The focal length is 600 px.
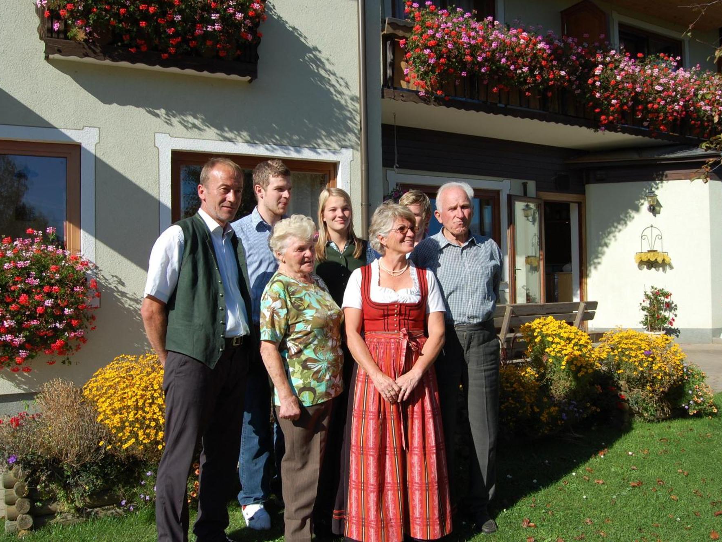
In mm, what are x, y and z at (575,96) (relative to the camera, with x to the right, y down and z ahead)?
(3245, -2639, 9113)

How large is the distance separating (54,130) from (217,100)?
1567 millimetres

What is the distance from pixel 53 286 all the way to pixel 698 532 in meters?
4.97

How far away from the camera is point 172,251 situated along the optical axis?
284 centimetres

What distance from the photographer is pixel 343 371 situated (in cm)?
332

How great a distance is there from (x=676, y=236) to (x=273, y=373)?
395 inches

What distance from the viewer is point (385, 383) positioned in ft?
9.88

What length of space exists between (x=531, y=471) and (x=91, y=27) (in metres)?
5.27

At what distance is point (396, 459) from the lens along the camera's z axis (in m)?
3.06

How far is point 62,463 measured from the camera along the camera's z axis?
135 inches

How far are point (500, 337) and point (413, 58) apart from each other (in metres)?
3.60

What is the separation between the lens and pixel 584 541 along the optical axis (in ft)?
10.9

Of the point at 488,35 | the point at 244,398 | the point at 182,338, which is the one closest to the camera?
the point at 182,338

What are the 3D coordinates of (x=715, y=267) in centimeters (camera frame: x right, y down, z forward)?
(625, -6, 1065)

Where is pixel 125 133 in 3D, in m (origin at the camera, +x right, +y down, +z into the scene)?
(-2.27, -1.32, 5.80)

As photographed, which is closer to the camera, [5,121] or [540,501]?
[540,501]

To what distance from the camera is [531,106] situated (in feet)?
28.4

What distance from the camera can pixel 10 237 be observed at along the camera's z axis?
17.7 feet

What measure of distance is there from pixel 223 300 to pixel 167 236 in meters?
0.40

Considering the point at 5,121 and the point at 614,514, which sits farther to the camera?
the point at 5,121

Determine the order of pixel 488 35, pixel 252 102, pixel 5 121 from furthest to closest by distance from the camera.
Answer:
pixel 488 35 → pixel 252 102 → pixel 5 121

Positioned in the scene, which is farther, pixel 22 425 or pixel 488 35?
pixel 488 35

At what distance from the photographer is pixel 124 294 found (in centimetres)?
575
